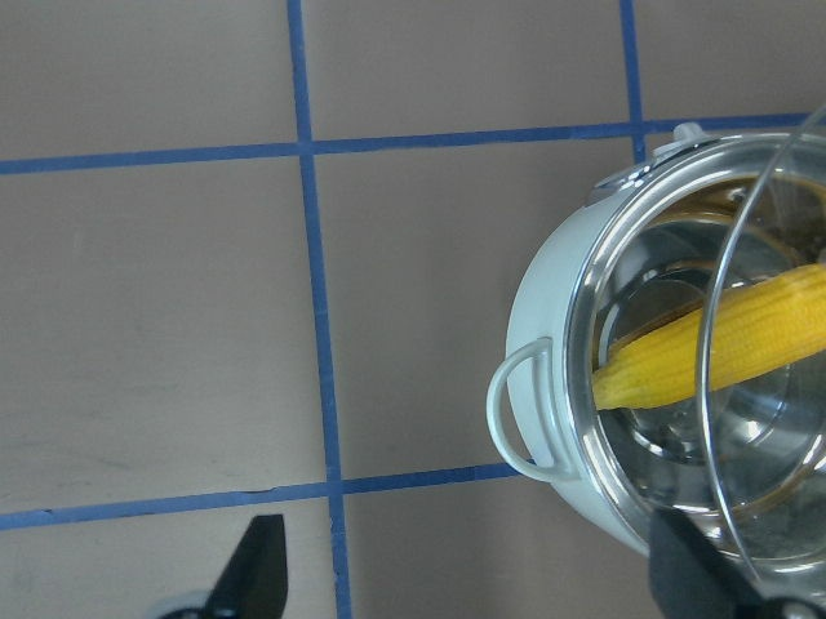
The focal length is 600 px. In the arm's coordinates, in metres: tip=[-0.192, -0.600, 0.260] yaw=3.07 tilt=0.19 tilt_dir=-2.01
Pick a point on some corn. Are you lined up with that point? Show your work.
Corn: at (769, 325)
Going straight down, the gripper lands at: (410, 419)
Error right in the image ~ 0.202 m
Error up in the image ~ 0.061 m
Image right, in the arm's axes = (cos(yaw), sin(yaw)) = (cos(3.07), sin(3.07)) = (-0.997, 0.072)
Image up, in the arm's axes = (-sin(yaw), cos(yaw)) = (-0.072, -0.997)
Move = error right * image right + error up * image up = 0.202 * (-0.997, 0.072) + 0.061 * (-0.072, -0.997) = (-0.206, -0.046) m
New position = tip + move = (-0.192, -0.600) + (-0.206, -0.046) = (-0.398, -0.646) m
Length of the move = sqrt((-0.206)**2 + (-0.046)**2) = 0.211 m
Lined up (within 0.02 m)? 0.211 >= 0.02, so no
